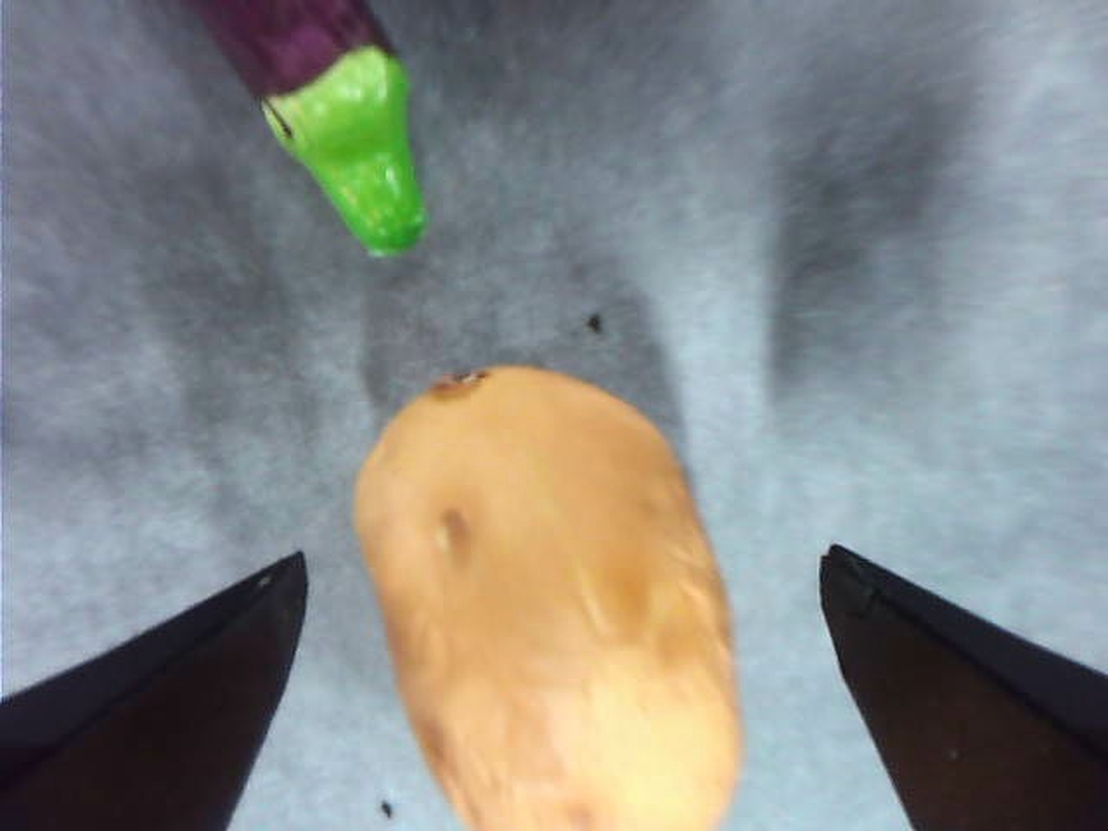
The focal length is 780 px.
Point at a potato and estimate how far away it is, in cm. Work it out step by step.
Position in the image: (541, 561)
Edges: (392, 653), (716, 566)
Size in pixels = √((716 − 392)² + (653 − 566)²) = 335 px
True size ≈ 5.3 cm
Distance = focal length × true size ÷ size in pixels = 780 × 5.3 ÷ 335 = 12.3 cm
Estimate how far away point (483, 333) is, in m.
0.155
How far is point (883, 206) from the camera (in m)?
0.155
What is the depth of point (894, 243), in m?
0.157
